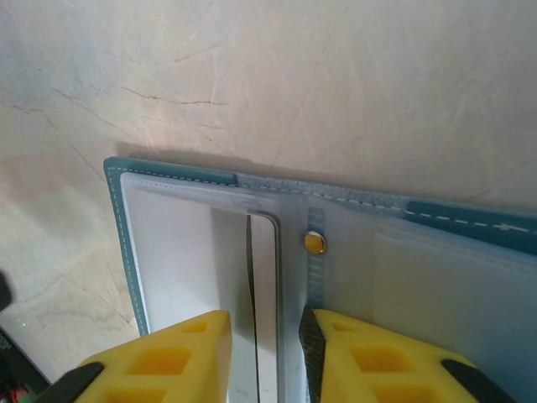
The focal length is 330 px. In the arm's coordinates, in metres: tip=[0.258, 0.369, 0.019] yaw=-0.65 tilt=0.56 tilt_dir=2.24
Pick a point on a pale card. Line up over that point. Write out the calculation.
Pale card: pixel (264, 278)
Where the gripper would land: (269, 326)
Gap right in the image ≈ -0.001 m
Gap up in the image ≈ 0.015 m
Image right, in the arm's axes = (cos(yaw), sin(yaw)) = (cos(-0.65), sin(-0.65)) = (0.796, -0.605)
Image up, in the arm's axes = (-sin(yaw), cos(yaw)) = (0.605, 0.796)
Move = gap right × image right + gap up × image up = -0.001 × (0.796, -0.605) + 0.015 × (0.605, 0.796) = (0.008, 0.013) m
New position = tip + move = (0.258, 0.369) + (0.008, 0.013) = (0.266, 0.382) m
Distance to move = √(0.008² + 0.013²) = 0.015 m
Lined up before the move (within 0.02 m)? 0.015 < 0.02, so yes
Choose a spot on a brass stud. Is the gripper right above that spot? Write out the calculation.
Brass stud: pixel (315, 243)
Where the gripper would land: (269, 326)
Gap right in the image ≈ 0.012 m
Gap up in the image ≈ 0.028 m
Image right, in the arm's axes = (cos(yaw), sin(yaw)) = (cos(-0.65), sin(-0.65)) = (0.796, -0.605)
Image up, in the arm's axes = (-sin(yaw), cos(yaw)) = (0.605, 0.796)
Move = gap right × image right + gap up × image up = 0.012 × (0.796, -0.605) + 0.028 × (0.605, 0.796) = (0.026, 0.015) m
New position = tip + move = (0.258, 0.369) + (0.026, 0.015) = (0.284, 0.384) m
Distance to move = √(0.026² + 0.015²) = 0.030 m
Lined up (within 0.02 m)? 0.030 ≥ 0.02, so no
